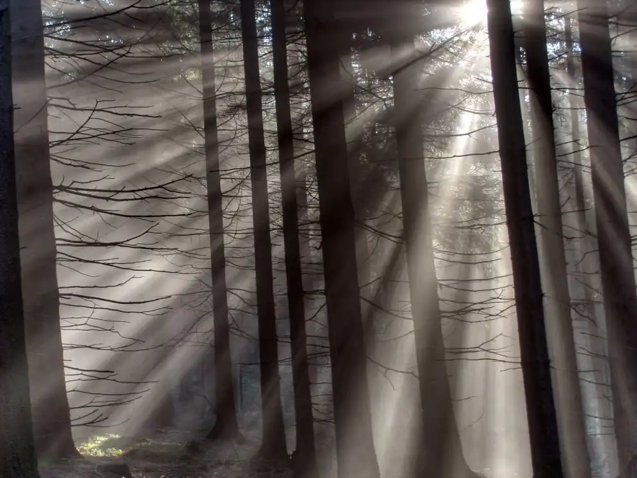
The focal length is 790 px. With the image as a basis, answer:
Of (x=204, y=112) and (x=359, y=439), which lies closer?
(x=359, y=439)

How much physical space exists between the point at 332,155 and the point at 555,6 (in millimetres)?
8427

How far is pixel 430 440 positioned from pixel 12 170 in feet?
27.9

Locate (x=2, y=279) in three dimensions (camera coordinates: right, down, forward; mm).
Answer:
(-2672, 342, 6541)

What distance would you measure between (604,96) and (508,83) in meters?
3.86

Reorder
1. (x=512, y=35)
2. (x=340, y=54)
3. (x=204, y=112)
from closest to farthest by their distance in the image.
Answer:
(x=512, y=35), (x=340, y=54), (x=204, y=112)

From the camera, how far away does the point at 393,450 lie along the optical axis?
2033 centimetres

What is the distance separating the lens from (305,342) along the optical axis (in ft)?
43.1

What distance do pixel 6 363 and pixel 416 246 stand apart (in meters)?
7.75

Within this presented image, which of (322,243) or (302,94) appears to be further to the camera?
(302,94)

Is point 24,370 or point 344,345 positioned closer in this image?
point 24,370

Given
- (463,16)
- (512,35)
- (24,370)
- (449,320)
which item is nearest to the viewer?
(24,370)

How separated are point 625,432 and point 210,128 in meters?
9.59

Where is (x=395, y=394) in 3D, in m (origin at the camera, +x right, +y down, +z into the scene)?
(2.24, 4.57, 23.63)

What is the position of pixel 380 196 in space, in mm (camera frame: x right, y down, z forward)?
(1248, -873, 16215)

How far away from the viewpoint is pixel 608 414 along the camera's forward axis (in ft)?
81.2

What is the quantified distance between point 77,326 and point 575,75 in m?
15.7

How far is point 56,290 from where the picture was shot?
38.8 ft

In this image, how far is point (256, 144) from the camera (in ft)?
49.5

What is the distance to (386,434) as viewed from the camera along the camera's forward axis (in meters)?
21.9

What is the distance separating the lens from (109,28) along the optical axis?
13.7m

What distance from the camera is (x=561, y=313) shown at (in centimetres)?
1415

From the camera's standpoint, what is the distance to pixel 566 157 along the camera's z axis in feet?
70.6
